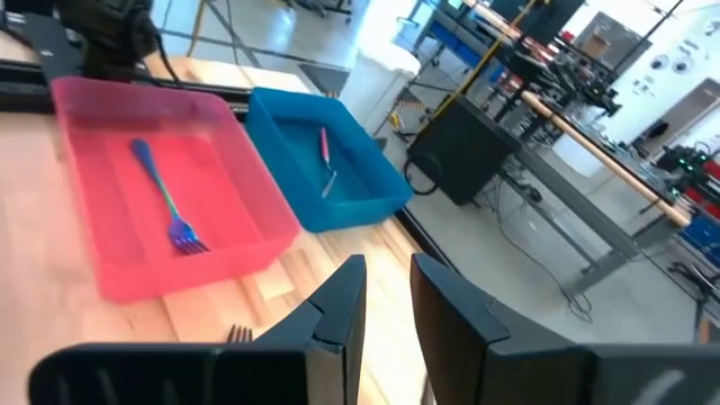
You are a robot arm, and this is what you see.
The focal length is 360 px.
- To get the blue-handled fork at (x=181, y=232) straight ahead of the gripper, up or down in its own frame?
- down
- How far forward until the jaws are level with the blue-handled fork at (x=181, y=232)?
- 25.9 cm
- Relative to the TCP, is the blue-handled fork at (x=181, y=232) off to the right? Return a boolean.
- false
